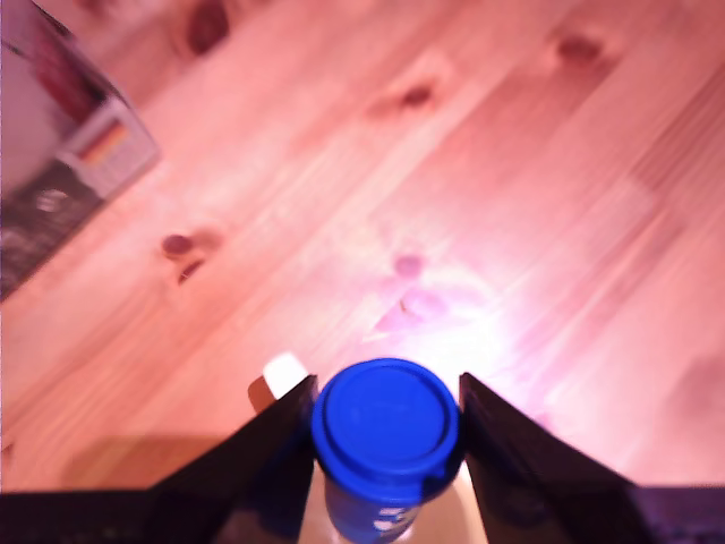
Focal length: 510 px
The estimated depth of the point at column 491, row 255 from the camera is 0.294 meters.
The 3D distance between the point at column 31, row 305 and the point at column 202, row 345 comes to 0.095 meters.
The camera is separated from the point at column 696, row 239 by 0.300 meters.
